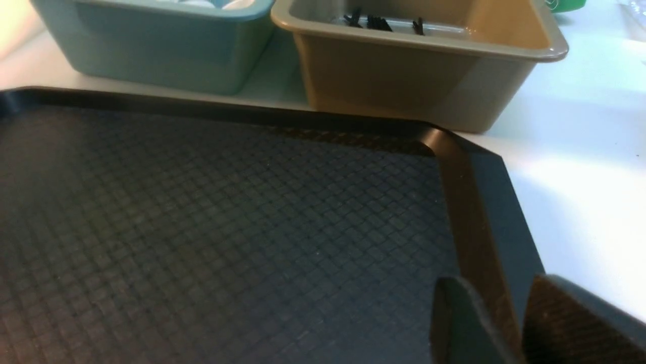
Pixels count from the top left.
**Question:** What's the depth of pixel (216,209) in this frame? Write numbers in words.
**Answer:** thirty-one centimetres

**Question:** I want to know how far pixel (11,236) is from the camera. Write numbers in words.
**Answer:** twenty-eight centimetres

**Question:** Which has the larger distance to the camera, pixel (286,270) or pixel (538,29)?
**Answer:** pixel (538,29)

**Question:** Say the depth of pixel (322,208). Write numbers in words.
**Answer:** thirty-two centimetres

